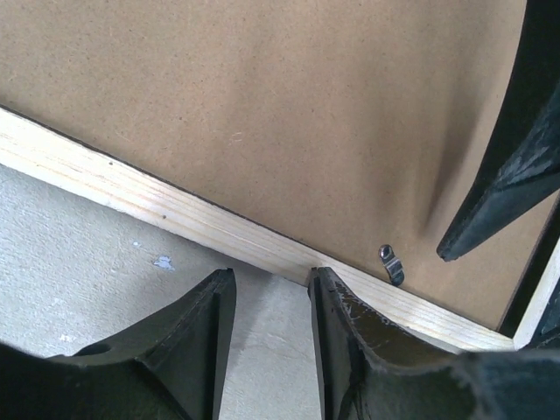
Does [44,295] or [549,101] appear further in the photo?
[44,295]

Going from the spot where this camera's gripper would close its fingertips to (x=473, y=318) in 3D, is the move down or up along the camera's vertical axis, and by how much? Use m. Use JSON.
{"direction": "down", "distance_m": 0.033}

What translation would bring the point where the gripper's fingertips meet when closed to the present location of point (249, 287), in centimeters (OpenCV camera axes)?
(-1.0, 0.7, 1.2)

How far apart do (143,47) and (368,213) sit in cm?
10.9

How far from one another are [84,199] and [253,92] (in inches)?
2.80

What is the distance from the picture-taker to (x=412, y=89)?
164mm

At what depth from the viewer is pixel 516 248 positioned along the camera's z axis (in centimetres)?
20.5

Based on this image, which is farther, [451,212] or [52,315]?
[451,212]

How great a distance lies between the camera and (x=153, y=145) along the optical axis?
0.131m

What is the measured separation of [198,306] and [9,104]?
8.4 centimetres

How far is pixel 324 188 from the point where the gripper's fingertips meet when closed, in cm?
4.2

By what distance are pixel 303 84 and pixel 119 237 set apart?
9.0 cm

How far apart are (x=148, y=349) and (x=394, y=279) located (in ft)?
0.429

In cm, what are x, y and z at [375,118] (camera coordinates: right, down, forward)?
(4.1, -3.9, 15.9)

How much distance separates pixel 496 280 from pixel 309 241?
0.120 meters

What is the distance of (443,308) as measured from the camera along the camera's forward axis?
7.17 inches

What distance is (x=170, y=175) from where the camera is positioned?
0.134 metres

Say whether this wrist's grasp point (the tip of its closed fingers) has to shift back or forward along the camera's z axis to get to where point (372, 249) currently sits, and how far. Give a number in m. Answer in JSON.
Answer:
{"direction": "forward", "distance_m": 0.021}

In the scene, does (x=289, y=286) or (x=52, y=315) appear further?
(x=289, y=286)

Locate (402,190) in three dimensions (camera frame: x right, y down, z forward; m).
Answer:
(0.056, -0.009, 0.170)

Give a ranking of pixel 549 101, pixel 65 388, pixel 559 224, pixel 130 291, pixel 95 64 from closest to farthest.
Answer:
pixel 65 388
pixel 549 101
pixel 95 64
pixel 130 291
pixel 559 224

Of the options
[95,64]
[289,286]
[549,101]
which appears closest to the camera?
[549,101]

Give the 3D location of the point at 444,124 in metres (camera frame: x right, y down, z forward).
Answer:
(0.077, -0.040, 0.173)

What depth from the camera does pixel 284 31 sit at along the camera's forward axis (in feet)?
0.465

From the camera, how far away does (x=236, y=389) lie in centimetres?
16.6

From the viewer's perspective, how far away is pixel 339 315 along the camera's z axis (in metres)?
0.094

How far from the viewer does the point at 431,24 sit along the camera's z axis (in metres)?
0.162
